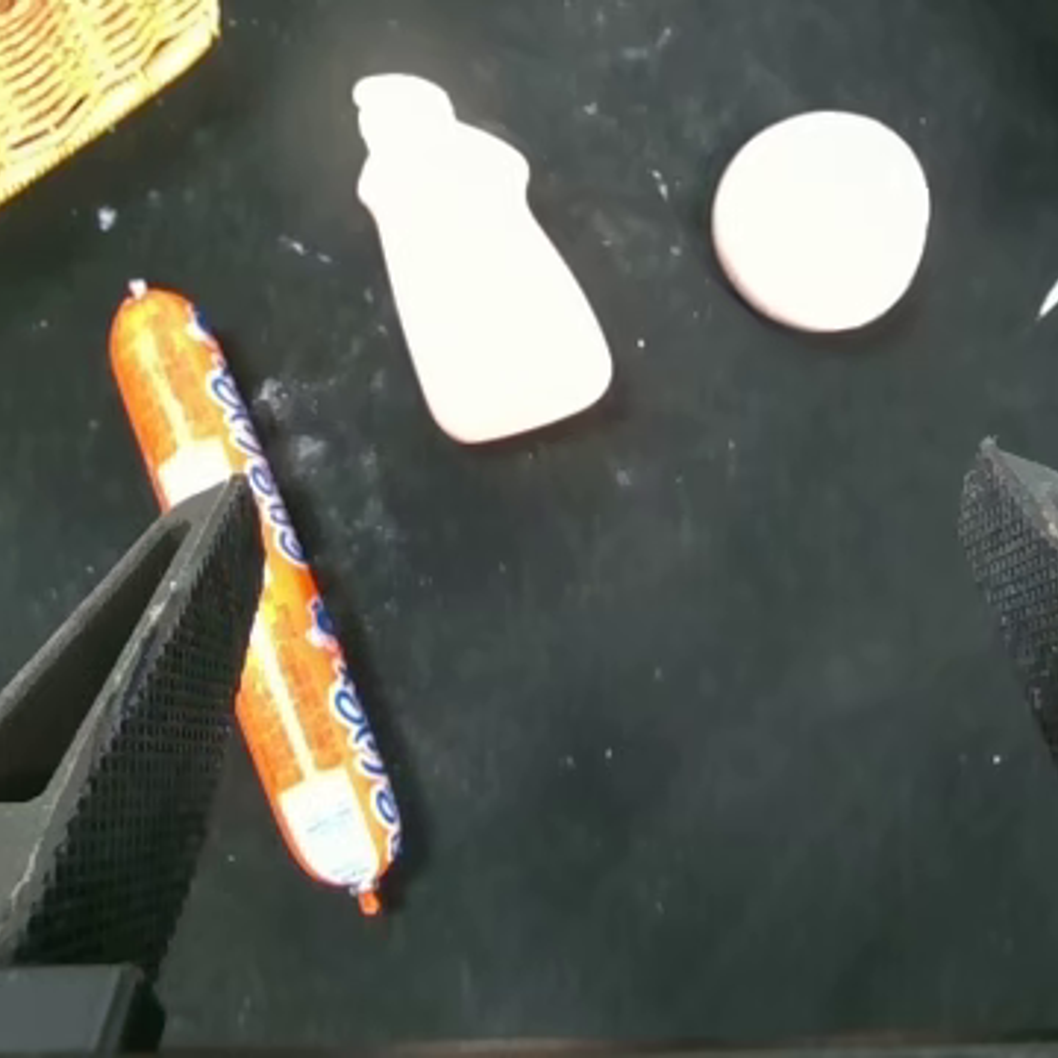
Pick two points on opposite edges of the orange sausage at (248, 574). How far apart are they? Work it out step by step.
True span ≈ 17.6 cm
Edge pixels: (139, 284), (375, 911)
Span in the image = √((375 - 139)² + (911 - 284)²) = 670 px
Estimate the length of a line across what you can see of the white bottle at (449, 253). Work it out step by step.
True span ≈ 4.5 cm
Edge pixels: (393, 272), (535, 225)
Span in the image = √((535 - 393)² + (272 - 225)²) = 150 px
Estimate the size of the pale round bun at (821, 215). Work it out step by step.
True span ≈ 6.8 cm
Edge pixels: (821, 113), (821, 330)
Span in the image = 330 - 113 = 217 px
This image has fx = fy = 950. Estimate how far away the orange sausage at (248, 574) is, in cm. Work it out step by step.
Distance from the camera = focal length × true span / span in the image = 950 × 17.6 / 670 = 25.0 cm
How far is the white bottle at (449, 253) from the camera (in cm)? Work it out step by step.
Distance from the camera = focal length × true span / span in the image = 950 × 4.5 / 150 = 28.5 cm
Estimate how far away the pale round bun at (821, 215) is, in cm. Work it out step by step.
Distance from the camera = focal length × true span / span in the image = 950 × 6.8 / 217 = 29.8 cm
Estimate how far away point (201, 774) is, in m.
0.093
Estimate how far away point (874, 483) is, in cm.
30.2
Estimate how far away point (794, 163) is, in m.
0.294
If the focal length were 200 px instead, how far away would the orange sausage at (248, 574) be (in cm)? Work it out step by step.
Distance from the camera = focal length × true span / span in the image = 200 × 17.6 / 670 = 5.3 cm
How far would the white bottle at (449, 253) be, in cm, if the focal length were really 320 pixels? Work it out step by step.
Distance from the camera = focal length × true span / span in the image = 320 × 4.5 / 150 = 9.6 cm
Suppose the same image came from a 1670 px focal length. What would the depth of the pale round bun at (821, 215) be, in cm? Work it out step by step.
Distance from the camera = focal length × true span / span in the image = 1670 × 6.8 / 217 = 52.3 cm
